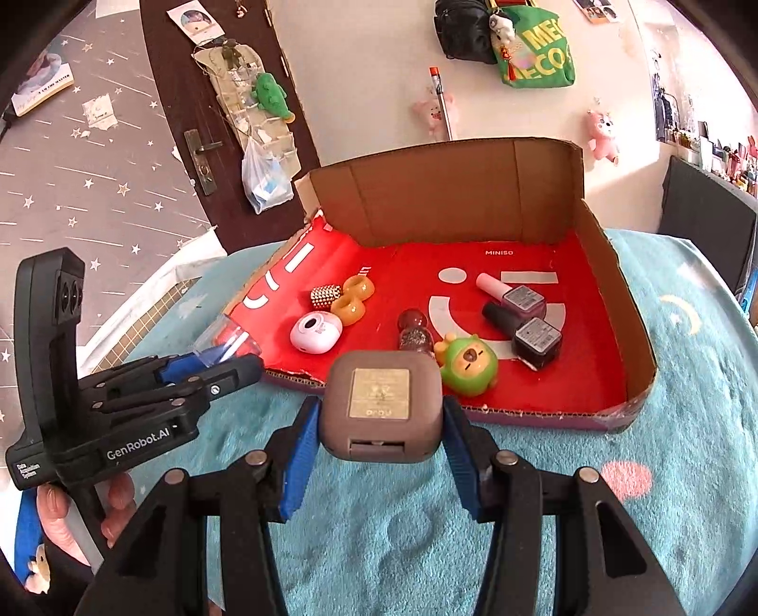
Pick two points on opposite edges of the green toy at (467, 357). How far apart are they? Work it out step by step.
True size ≈ 4.2 cm
Opposite edges: (467, 337), (467, 396)
Size in the image = 396 − 337 = 59 px
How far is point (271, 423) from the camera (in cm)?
23.5
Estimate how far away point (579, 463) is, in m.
0.142
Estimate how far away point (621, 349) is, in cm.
15.2
